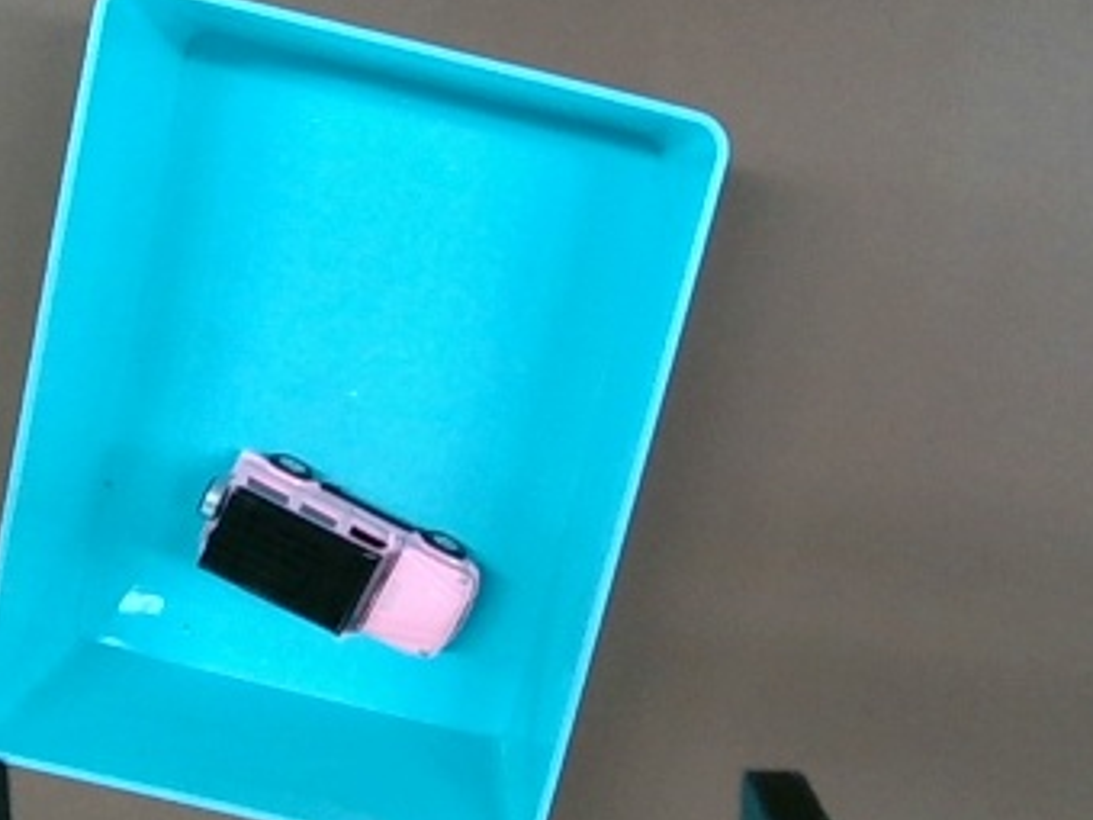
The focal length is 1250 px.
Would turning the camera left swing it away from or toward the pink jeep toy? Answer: Toward
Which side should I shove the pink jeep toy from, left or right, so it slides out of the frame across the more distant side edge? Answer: Left
